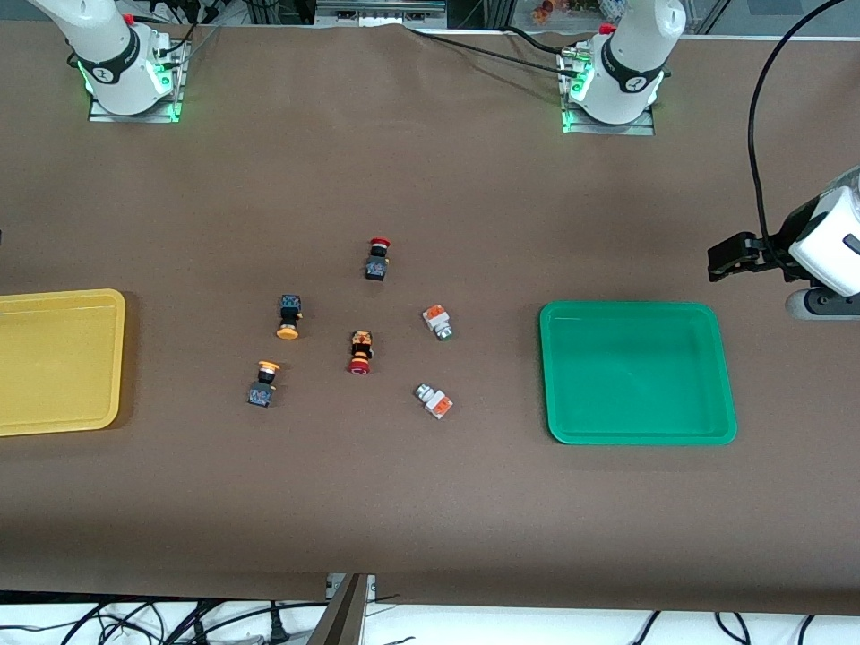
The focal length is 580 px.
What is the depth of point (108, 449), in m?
1.03
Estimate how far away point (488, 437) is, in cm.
103.6
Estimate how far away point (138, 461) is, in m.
1.03
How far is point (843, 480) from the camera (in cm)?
101.5
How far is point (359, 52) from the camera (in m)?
1.30
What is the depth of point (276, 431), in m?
1.04
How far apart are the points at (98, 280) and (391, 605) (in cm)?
80.1
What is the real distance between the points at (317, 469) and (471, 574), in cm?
31.0
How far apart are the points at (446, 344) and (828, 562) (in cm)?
72.7
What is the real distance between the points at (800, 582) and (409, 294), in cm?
81.2
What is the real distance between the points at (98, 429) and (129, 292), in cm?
26.6
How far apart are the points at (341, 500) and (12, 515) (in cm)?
56.0
